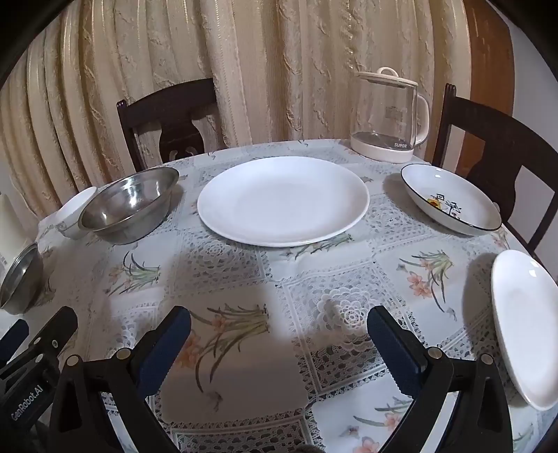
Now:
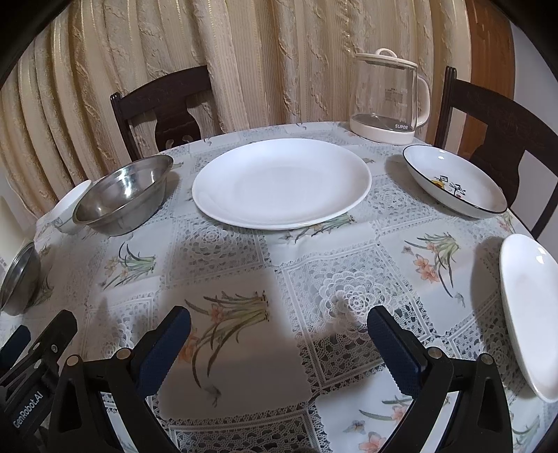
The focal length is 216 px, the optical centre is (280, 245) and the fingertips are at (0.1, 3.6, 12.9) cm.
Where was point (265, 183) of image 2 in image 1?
[268, 200]
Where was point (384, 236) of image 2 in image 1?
[380, 254]
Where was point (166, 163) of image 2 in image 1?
[171, 177]
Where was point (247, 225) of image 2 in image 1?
[250, 241]
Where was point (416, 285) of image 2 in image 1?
[409, 301]
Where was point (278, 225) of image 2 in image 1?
[279, 242]
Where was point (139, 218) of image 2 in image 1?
[144, 228]
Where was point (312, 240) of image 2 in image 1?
[311, 257]
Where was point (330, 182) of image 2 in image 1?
[330, 201]
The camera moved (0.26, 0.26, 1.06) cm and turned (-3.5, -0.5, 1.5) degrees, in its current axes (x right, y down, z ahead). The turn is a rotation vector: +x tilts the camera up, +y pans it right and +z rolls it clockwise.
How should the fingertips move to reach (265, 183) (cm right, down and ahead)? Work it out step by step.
Same point in image 1: (268, 200)
Lens distortion: small
Corrected for the turn = (268, 200) rotated by (3.5, 0.5, -1.5) degrees = (268, 186)
Parallax in x = 268 - 265 = 3 px, too small to triangulate
Depth ~ 26.8 cm
Right of the camera ~ -1.9 cm
Down from the camera ~ -7.9 cm
Offset = (right, down, depth) - fingertips = (-1.9, -7.9, 26.8) - (0.1, 3.6, 12.9) = (-2.0, -11.5, 13.9) cm
Between the fingers? no
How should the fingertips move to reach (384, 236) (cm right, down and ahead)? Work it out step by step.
Same point in image 1: (380, 254)
Lens distortion: small
Corrected for the turn = (380, 254) rotated by (3.5, 0.5, -1.5) degrees = (382, 238)
Parallax in x = 382 - 384 = -2 px, too small to triangulate
Depth ~ 18.9 cm
Right of the camera ~ 9.9 cm
Down from the camera ~ -0.9 cm
Offset = (right, down, depth) - fingertips = (9.9, -0.9, 18.9) - (0.1, 3.6, 12.9) = (9.8, -4.5, 6.0) cm
Between the fingers? no
